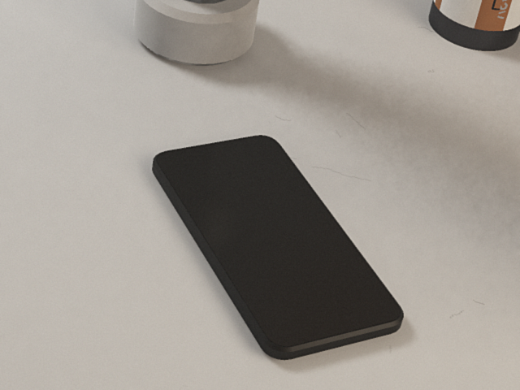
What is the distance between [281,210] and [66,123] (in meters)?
0.131

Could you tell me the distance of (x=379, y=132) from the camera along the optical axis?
72.8cm

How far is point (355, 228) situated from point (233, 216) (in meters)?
0.065

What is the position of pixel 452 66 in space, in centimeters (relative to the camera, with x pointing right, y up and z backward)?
(11.8, 7.9, -79.4)

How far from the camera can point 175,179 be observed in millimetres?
657

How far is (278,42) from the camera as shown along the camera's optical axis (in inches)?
30.97

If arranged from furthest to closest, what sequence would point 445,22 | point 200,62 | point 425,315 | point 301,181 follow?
1. point 445,22
2. point 200,62
3. point 301,181
4. point 425,315

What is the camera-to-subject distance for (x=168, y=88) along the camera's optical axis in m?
0.732

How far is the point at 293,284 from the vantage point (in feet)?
1.996

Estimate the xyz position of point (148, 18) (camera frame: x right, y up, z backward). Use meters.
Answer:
(-0.064, 0.101, -0.744)

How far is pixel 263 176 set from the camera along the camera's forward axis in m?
0.669

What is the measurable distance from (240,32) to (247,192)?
13.1 centimetres

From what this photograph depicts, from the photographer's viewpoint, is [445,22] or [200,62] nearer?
[200,62]

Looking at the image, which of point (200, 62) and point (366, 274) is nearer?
point (366, 274)

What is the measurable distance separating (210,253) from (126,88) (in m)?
0.148

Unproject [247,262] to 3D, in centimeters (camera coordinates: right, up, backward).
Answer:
(-0.6, -3.2, -61.6)

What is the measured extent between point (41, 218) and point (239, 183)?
0.102m

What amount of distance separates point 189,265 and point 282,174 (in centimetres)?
8.2

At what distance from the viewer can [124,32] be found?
30.36 inches

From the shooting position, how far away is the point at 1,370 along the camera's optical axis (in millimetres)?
553

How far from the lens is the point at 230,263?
2.013 feet

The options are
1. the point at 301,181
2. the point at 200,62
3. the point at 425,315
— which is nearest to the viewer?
the point at 425,315
